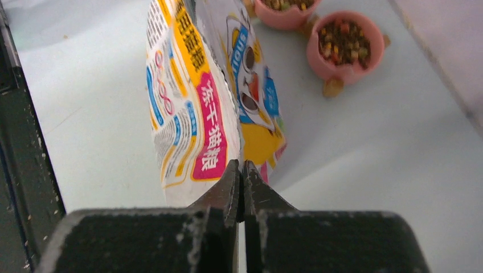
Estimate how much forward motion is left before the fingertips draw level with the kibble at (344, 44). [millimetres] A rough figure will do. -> 322 millimeters
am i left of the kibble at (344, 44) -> yes
